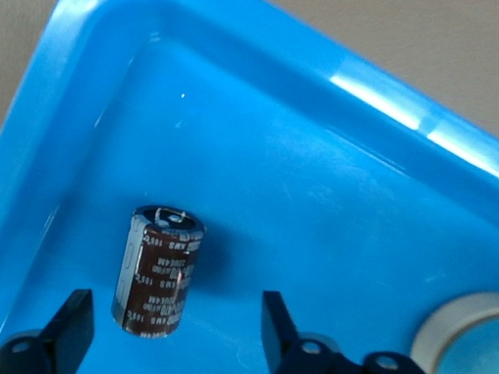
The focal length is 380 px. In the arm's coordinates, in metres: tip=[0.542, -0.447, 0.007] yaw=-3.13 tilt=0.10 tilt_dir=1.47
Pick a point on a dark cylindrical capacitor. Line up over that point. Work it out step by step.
Dark cylindrical capacitor: pixel (159, 271)
Where the gripper would land: (176, 318)
Offset right in the image ~ -0.004 m
Offset up in the image ~ 0.029 m
Image right, in the arm's axes = (cos(yaw), sin(yaw)) = (cos(-3.13), sin(-3.13)) = (-1.000, -0.012)
Image up, in the arm's axes = (-sin(yaw), cos(yaw)) = (0.012, -1.000)
Move = offset right * image right + offset up * image up = -0.004 * (-1.000, -0.012) + 0.029 * (0.012, -1.000) = (0.004, -0.029) m
Goal = tip + move = (0.542, -0.447) + (0.004, -0.029) = (0.546, -0.476) m
Length of the move = sqrt(0.004**2 + (-0.029)**2) = 0.029 m
Lined up to begin with (within 0.02 m)? 0.029 >= 0.02, so no
